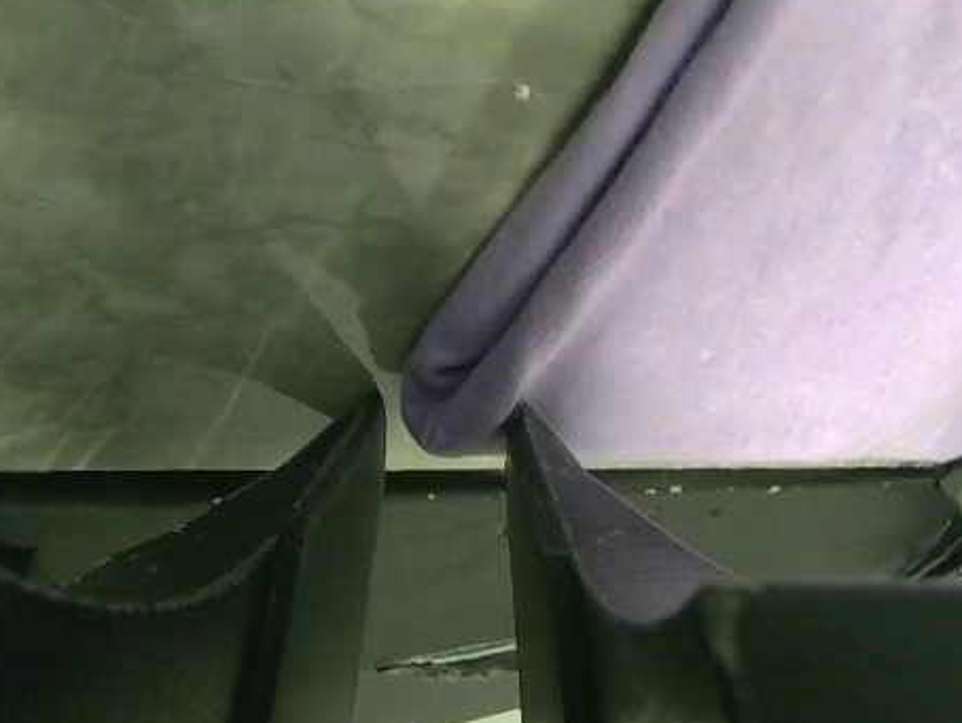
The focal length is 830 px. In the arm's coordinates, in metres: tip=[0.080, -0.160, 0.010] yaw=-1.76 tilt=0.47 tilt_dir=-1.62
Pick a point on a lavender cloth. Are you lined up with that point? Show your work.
Lavender cloth: at (848, 219)
Where the gripper would land: (442, 417)
Offset right in the image ≈ 0.088 m
Offset up in the image ≈ 0.016 m
Image right, in the arm's axes = (cos(yaw), sin(yaw)) = (cos(-1.76), sin(-1.76)) = (-0.188, -0.982)
Image up, in the arm's axes = (-sin(yaw), cos(yaw)) = (0.982, -0.188)
Move = offset right * image right + offset up * image up = 0.088 * (-0.188, -0.982) + 0.016 * (0.982, -0.188) = (-0.001, -0.089) m
Goal = tip + move = (0.080, -0.160) + (-0.001, -0.089) = (0.079, -0.249) m
Distance to move = sqrt((-0.001)^2 + (-0.089)^2) = 0.089 m
Lined up (within 0.02 m)? 0.089 >= 0.02, so no
